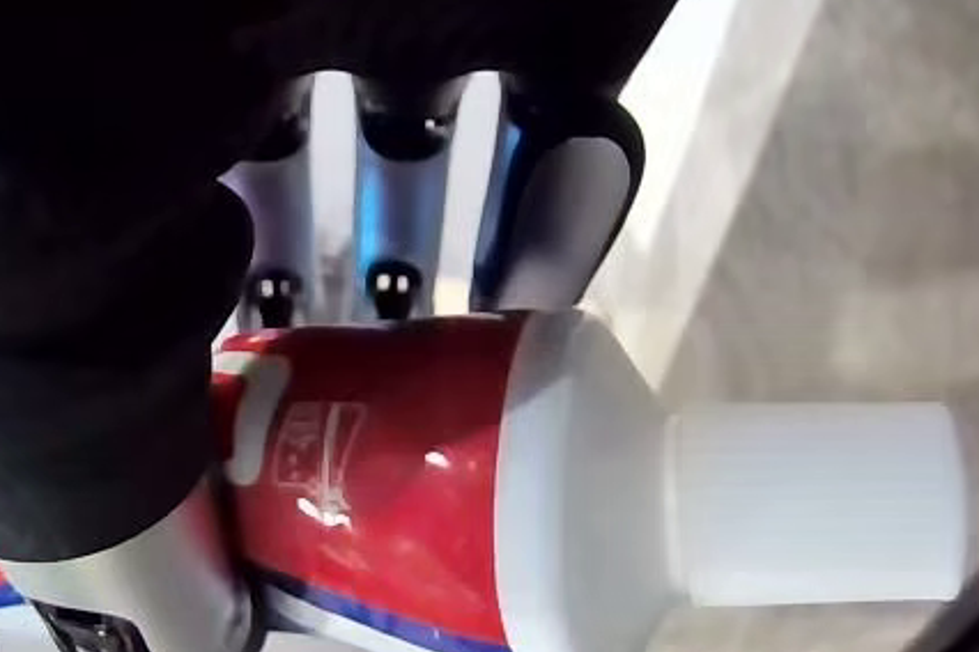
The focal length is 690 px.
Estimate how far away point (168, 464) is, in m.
0.067
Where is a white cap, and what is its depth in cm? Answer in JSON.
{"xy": [800, 501], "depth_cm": 7.5}
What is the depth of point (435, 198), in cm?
11.2
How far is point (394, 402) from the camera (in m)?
0.078
